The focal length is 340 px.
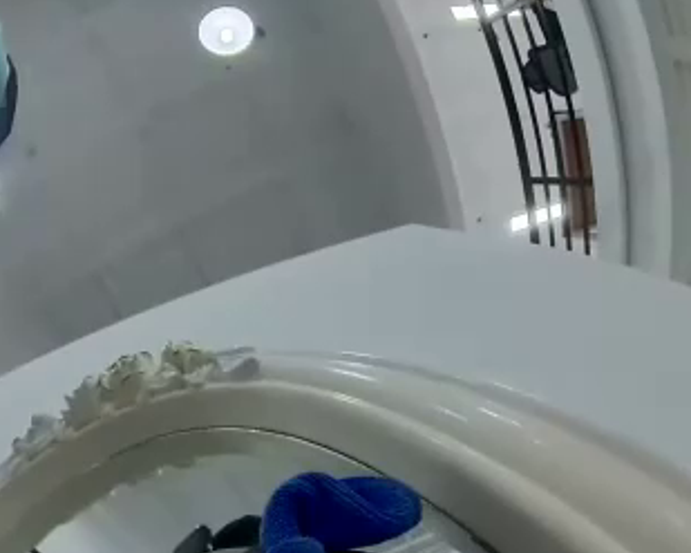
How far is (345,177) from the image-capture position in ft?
12.854

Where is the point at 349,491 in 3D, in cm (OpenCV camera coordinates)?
(0.3, 7.1, 9.8)

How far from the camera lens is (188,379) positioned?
0.731 ft

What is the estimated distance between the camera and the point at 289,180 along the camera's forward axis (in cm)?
373.4

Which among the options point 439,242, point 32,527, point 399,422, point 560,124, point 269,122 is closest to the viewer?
point 399,422

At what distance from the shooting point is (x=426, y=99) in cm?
387.7

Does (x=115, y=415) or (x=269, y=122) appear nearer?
(x=115, y=415)

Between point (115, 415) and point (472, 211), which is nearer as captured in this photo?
point (115, 415)

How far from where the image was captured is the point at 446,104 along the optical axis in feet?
12.671

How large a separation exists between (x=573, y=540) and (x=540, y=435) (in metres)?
0.036

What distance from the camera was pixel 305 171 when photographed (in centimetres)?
376.1

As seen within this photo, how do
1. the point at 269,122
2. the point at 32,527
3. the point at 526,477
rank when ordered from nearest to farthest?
1. the point at 526,477
2. the point at 32,527
3. the point at 269,122

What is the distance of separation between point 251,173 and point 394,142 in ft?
5.349

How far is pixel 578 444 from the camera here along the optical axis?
0.090 meters

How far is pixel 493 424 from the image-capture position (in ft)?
0.359

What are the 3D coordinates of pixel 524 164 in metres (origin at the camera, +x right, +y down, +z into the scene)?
(1.541, -1.020, 2.922)

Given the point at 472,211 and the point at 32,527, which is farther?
the point at 472,211

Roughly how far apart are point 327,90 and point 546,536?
4130 millimetres

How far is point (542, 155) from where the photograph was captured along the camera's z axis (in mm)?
2752

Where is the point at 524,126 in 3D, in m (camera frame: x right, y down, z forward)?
(1.539, -1.351, 2.887)

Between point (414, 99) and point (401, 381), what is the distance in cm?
436.6

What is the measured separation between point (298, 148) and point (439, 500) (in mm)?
3897

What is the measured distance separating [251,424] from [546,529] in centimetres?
17.6
